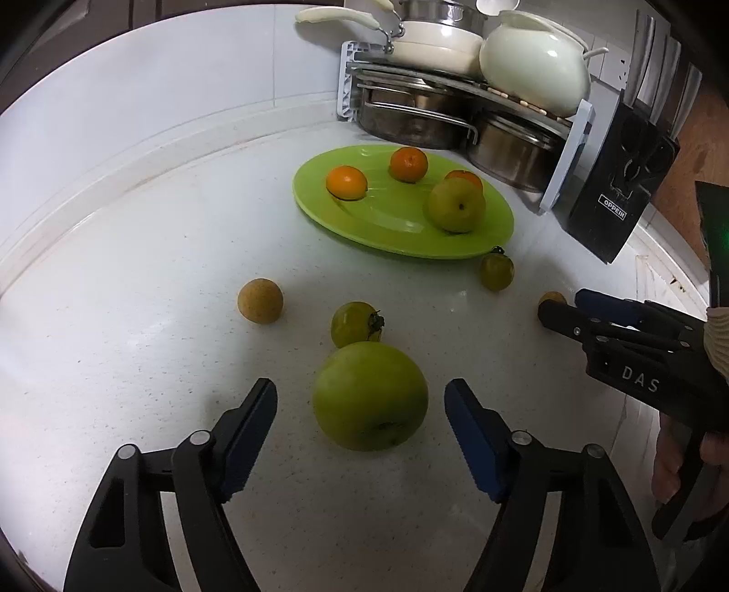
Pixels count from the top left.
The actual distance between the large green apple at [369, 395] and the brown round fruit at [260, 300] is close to 0.088 m.
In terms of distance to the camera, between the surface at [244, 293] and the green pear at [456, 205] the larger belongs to the green pear at [456, 205].
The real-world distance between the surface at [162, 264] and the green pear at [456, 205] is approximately 0.250 m.
